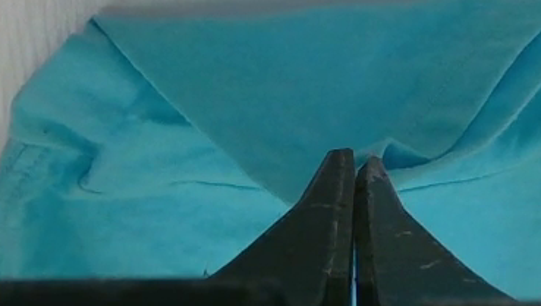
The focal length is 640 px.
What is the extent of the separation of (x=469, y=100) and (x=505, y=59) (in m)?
0.018

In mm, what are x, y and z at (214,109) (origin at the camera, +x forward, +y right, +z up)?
(213, -18, 15)

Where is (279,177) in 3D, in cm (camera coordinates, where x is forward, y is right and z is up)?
(22.1, 0.4, -0.8)

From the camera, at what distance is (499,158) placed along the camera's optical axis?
22.4 centimetres

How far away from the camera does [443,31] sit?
20.8cm

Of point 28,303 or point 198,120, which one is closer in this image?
point 28,303

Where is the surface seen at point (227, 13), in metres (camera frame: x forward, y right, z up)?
(0.209, -0.014, 0.046)

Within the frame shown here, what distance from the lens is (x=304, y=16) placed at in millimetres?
209

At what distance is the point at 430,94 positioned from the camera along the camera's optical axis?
0.705ft

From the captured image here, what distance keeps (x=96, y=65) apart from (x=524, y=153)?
15.1 centimetres

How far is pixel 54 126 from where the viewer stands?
0.706 ft

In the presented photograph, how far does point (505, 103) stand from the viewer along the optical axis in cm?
20.9

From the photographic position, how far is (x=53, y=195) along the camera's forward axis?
23.2 cm

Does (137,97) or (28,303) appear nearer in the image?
(28,303)

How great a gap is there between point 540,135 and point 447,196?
4.2cm

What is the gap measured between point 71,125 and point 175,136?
33mm

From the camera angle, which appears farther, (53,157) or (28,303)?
(53,157)

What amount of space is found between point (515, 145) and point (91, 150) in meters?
0.147

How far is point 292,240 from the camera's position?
0.314 ft

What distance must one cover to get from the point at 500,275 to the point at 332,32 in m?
0.126

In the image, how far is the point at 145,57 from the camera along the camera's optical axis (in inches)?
8.14
